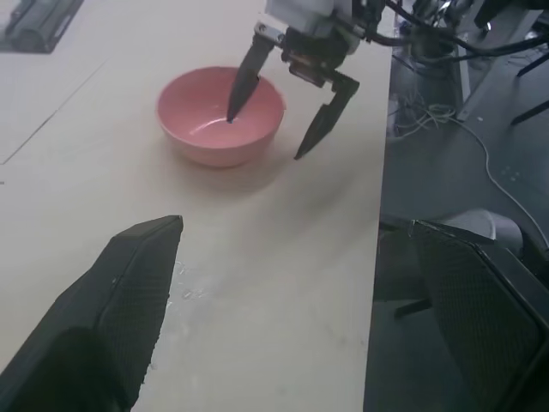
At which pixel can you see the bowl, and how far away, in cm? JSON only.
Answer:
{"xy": [207, 129], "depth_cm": 37.6}

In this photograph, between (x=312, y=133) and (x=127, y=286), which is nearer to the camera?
(x=127, y=286)

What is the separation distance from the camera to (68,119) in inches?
15.84

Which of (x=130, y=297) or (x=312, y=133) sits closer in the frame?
(x=130, y=297)

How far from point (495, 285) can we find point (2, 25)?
73.7 cm

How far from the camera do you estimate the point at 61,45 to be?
50.0 centimetres

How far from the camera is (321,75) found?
0.918 ft

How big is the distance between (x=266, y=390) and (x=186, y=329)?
0.08 meters

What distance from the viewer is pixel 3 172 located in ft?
1.15

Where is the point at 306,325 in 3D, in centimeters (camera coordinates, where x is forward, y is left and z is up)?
(26.9, -2.6, -9.5)

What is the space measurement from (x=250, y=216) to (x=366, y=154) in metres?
0.16

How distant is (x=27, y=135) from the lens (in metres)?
0.39

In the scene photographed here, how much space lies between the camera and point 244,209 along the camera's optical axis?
0.33 meters

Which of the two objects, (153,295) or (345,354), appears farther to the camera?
(345,354)

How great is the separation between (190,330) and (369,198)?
0.21 meters

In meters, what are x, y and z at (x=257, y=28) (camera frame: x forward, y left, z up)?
(0.261, 0.012, 0.140)

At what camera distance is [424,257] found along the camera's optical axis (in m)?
0.09

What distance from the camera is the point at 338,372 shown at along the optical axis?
0.821 ft
